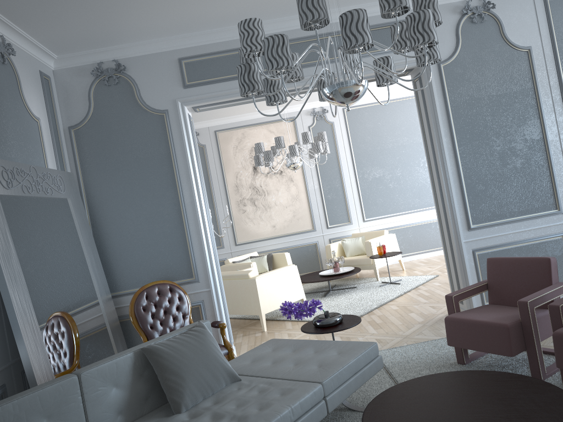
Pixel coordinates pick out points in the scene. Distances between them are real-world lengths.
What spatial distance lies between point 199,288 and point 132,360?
1679mm

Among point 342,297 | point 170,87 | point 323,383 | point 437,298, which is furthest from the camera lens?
point 342,297

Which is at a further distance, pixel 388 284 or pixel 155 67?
pixel 388 284

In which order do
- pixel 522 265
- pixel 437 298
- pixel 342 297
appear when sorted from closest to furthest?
pixel 522 265 < pixel 437 298 < pixel 342 297

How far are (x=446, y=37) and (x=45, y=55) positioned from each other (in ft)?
10.7

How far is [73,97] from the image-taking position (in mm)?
3989

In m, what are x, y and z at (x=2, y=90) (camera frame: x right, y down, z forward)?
(-1.77, -0.71, 3.09)

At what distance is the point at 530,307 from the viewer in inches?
107

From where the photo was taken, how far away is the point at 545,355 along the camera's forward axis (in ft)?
10.0

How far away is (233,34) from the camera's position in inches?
159

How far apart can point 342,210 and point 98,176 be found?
14.7ft

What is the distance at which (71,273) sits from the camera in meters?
3.33

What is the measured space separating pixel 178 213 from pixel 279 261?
3283mm

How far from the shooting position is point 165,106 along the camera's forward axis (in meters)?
4.02

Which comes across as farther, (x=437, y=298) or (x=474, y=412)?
(x=437, y=298)

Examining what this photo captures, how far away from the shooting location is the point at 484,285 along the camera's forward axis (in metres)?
3.31

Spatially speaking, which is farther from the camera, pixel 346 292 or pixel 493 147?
pixel 346 292

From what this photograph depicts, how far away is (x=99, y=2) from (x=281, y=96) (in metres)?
1.49

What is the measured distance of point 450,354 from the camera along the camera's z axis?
11.1 ft

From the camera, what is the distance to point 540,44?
13.6 ft

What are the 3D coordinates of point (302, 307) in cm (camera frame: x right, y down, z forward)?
(14, 69, 320)

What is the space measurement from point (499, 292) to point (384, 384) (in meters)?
0.99

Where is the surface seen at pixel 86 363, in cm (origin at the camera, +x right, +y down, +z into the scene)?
(-125, 103, 313)
